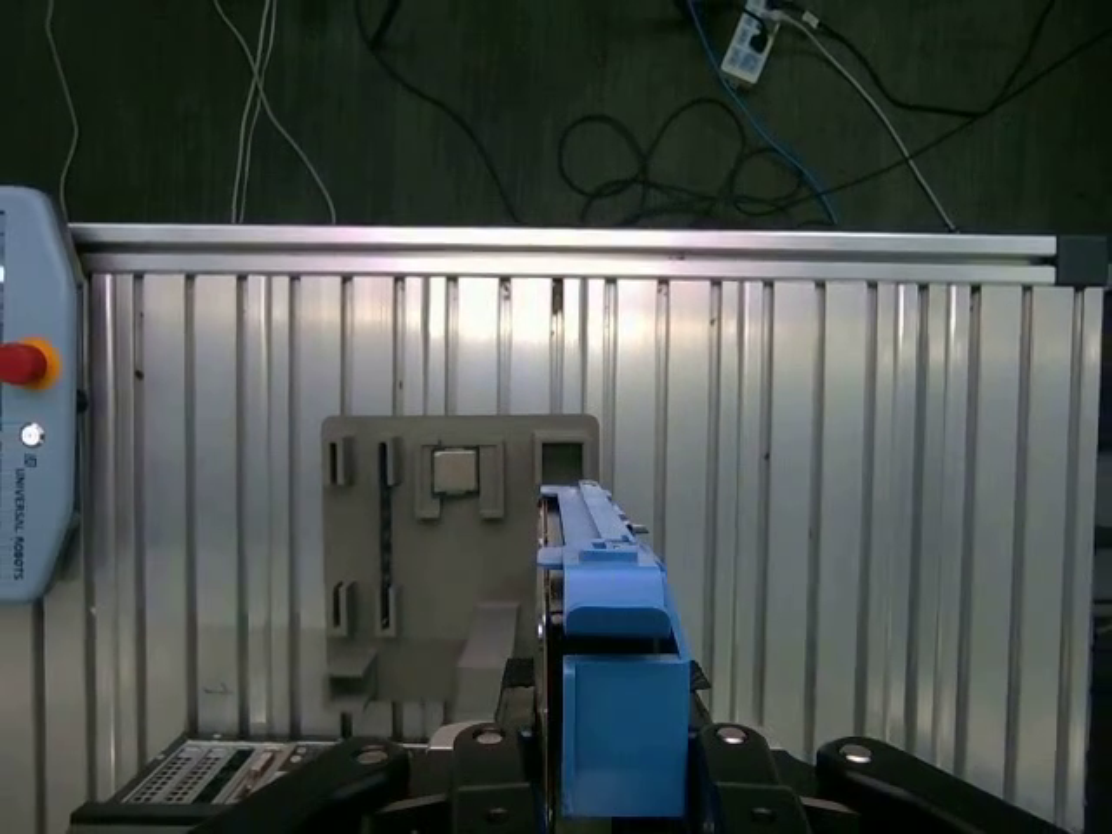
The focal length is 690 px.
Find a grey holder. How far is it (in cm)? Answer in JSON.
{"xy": [461, 522], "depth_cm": 51.7}
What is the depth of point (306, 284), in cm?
52.2
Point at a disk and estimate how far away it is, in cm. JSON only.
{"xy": [617, 695], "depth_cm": 11.2}
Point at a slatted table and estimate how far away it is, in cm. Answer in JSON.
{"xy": [869, 522], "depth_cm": 52.9}
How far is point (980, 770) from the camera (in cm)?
53.4
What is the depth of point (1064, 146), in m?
1.349
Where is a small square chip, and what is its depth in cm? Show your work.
Pixel: (456, 471)
Endpoints: (455, 449), (455, 496)
Size in pixels = 496 - 449 = 47 px
True size: about 3.5 cm
Depth = focal length * true size / size in pixels = 690 * 3.5 / 47 = 51.4 cm
